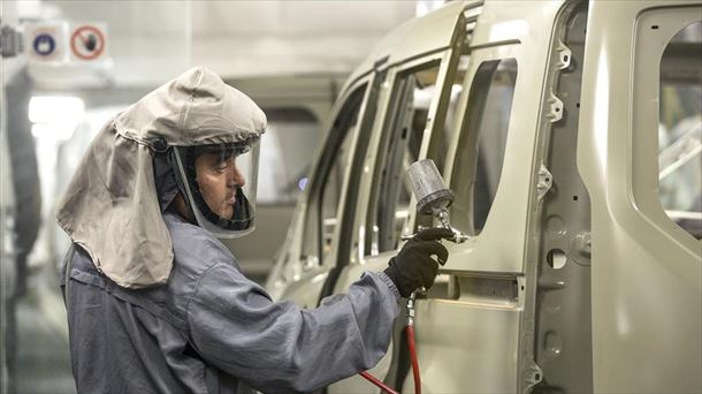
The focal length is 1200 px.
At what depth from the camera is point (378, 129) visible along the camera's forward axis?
16.6 feet

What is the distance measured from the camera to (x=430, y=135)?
4.27m

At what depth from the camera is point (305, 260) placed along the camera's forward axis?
638cm

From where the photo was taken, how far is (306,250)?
21.1ft

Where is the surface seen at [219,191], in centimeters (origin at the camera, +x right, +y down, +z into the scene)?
(-39, -2, 353)

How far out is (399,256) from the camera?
3.59 metres

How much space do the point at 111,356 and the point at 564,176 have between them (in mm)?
1505

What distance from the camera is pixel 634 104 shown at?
11.4 feet

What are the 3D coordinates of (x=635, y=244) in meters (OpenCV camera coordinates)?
(0.80, 0.13, 3.35)

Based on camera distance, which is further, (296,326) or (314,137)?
(314,137)

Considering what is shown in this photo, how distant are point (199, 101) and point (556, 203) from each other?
1.18m

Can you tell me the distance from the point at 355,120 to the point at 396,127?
1.21 m

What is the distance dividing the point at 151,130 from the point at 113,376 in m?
0.71

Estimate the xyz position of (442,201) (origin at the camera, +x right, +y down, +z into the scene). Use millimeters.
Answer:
(287, 13, 3752)

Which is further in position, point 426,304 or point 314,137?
point 314,137

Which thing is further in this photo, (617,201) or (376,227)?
(376,227)

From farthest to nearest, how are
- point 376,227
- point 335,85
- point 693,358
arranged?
point 335,85 > point 376,227 > point 693,358

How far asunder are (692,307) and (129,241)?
1.56 metres

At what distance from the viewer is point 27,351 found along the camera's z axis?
23.2 ft

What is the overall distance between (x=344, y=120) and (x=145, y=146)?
2.84 m

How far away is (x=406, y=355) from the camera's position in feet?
14.4

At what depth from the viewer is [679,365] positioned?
3281 mm

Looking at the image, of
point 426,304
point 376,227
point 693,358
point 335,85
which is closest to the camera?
point 693,358
